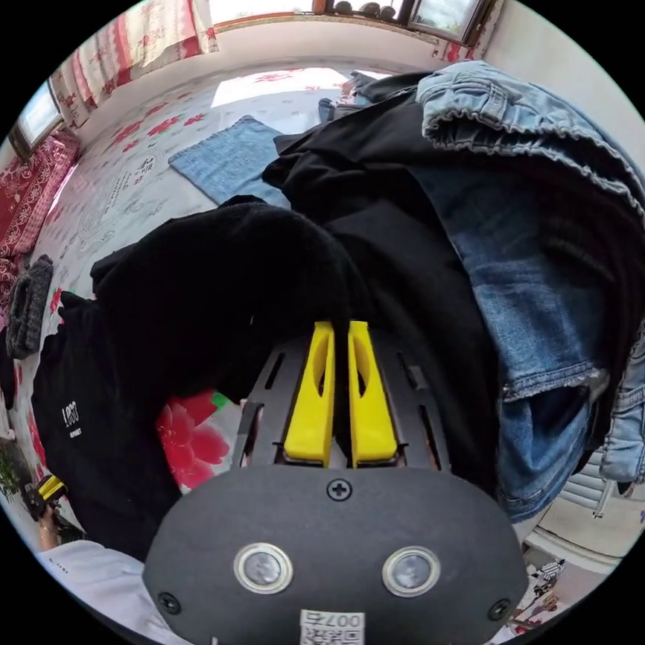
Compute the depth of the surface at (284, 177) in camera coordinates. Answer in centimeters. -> 35.6 centimeters
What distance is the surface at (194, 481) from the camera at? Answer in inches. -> 9.7 inches
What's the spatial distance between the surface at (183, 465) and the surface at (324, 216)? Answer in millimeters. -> 470 millimeters
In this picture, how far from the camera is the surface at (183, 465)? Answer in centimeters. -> 25.3 centimeters
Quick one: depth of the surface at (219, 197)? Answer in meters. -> 0.371 meters
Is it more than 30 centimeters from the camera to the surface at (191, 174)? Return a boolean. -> True
